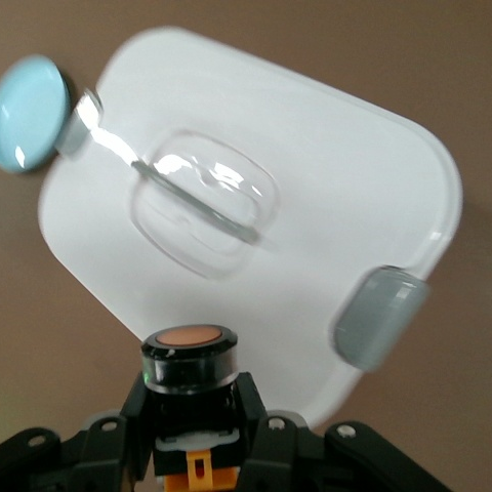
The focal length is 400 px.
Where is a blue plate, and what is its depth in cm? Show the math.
Position in the image: (28, 112)
Opposite edges: (3, 169), (48, 58)
Size in the image = sqrt((48 - 3)^2 + (169 - 58)^2) = 120 px
Real size: about 19.0 cm
Distance = focal length * real size / size in the image = 400 * 19.0 / 120 = 63.3 cm
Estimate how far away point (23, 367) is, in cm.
57.1
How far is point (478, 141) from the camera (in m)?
0.365
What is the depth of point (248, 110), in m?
0.300
